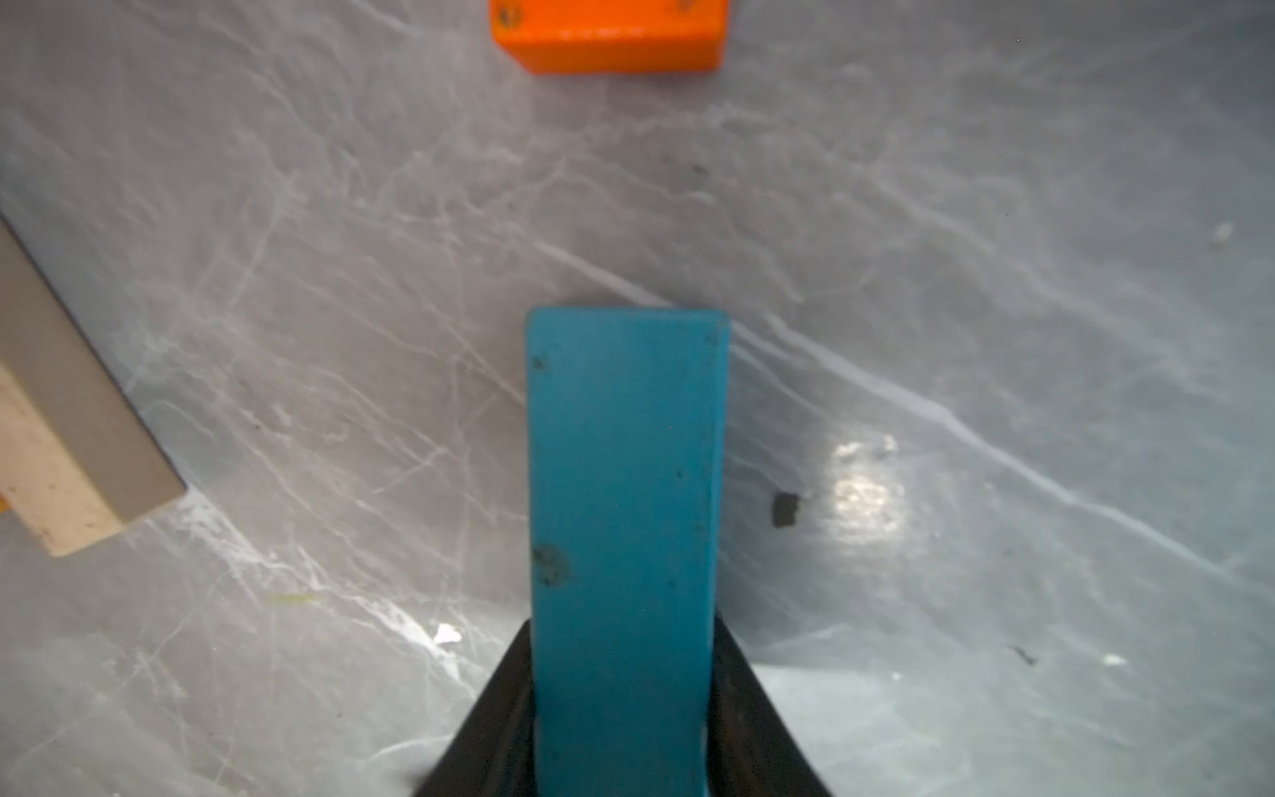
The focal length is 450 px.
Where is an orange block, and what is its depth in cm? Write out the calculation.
Position in the image: (560, 34)
Endpoints: (493, 36), (725, 36)
Size in the image = 725 − 493 = 232 px
Real size ≈ 2.8 cm
Depth = focal length × real size ÷ size in the image = 450 × 2.8 ÷ 232 = 5.4 cm
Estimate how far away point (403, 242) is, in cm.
8.1
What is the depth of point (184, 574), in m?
0.12
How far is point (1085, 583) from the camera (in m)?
0.08
